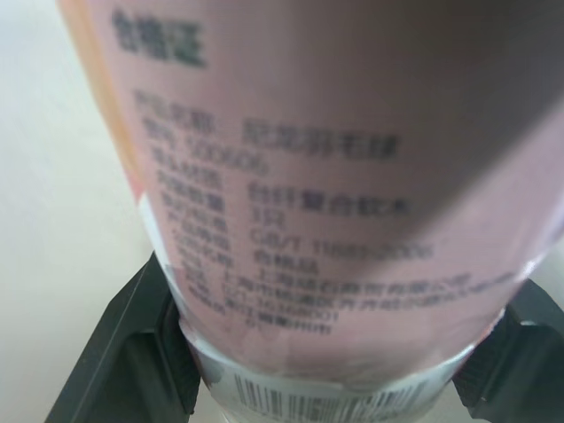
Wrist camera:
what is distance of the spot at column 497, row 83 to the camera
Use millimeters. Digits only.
38
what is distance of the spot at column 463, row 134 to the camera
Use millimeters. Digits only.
40
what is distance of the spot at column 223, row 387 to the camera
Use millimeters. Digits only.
63
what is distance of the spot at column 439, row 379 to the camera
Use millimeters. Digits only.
60
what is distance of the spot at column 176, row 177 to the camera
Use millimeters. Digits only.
49
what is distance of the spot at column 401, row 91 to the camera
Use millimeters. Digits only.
38
